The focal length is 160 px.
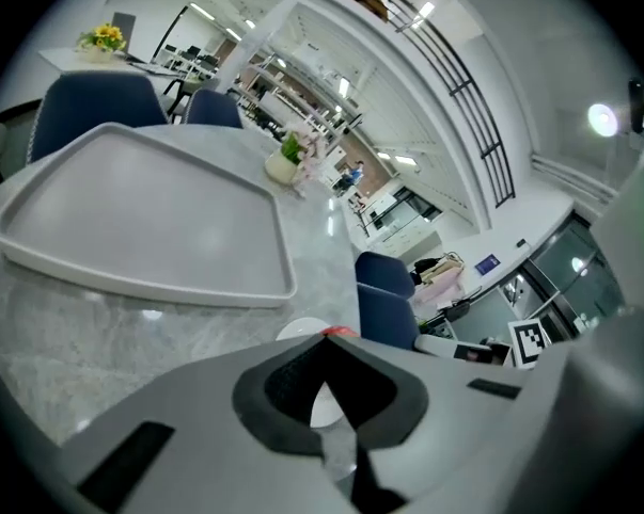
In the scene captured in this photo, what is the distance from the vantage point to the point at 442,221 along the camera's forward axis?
3.883 m

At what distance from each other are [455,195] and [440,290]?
8.390ft

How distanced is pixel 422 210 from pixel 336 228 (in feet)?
19.464

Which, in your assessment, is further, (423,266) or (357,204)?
(357,204)

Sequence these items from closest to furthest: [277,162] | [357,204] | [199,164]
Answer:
1. [199,164]
2. [277,162]
3. [357,204]

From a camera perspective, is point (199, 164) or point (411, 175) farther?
point (411, 175)

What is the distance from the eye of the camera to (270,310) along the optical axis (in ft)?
0.718

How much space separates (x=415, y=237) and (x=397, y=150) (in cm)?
296.0

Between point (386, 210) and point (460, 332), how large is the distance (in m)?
4.874

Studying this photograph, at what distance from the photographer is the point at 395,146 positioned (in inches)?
166.70

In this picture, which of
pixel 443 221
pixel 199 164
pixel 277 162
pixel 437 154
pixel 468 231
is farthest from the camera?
pixel 443 221

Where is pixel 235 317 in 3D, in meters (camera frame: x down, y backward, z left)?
(0.073, -0.177, 0.105)

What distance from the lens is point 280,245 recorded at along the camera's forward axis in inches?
11.07

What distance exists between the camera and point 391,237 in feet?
14.892

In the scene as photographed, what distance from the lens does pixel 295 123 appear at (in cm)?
40.6

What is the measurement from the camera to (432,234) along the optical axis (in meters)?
3.451

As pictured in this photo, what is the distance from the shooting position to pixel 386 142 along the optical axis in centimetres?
475.7

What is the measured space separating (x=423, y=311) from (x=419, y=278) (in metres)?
0.735

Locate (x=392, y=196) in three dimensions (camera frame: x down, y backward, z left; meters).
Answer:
(-2.334, -5.723, -2.711)

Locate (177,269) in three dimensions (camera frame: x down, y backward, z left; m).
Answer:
(0.013, -0.143, 0.159)

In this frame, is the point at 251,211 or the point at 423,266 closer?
the point at 251,211

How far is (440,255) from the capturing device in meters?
3.415

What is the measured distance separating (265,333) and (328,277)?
0.705 feet
